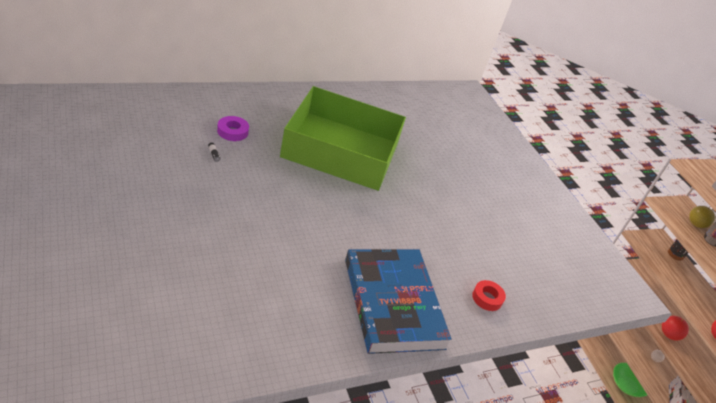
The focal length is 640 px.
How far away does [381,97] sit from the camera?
166.1 centimetres

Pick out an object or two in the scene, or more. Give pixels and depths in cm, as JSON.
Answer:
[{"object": "book", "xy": [395, 301], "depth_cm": 111.1}, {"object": "bin", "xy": [344, 132], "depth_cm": 150.6}]

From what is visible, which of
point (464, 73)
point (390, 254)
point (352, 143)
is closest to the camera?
point (390, 254)

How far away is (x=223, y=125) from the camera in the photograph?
139.9 centimetres

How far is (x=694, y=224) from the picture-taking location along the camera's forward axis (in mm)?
1897

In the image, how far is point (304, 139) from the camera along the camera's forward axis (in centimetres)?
134.2

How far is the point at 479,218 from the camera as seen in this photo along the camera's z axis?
1.377 m

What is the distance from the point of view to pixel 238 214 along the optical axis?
123.2cm

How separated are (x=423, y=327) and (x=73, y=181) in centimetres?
71.0

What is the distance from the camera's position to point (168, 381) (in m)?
0.944

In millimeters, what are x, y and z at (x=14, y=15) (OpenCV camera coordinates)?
(-697, -377, 1289)

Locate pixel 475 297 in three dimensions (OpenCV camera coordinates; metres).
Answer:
(0.220, 0.180, 1.187)

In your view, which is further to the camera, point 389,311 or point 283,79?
point 283,79

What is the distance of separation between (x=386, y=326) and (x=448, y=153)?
59.9 centimetres

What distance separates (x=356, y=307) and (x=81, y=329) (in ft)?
1.464

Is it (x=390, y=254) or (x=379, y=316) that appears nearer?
(x=379, y=316)

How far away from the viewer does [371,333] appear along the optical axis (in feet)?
3.441

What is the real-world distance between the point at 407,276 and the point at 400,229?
0.514 feet
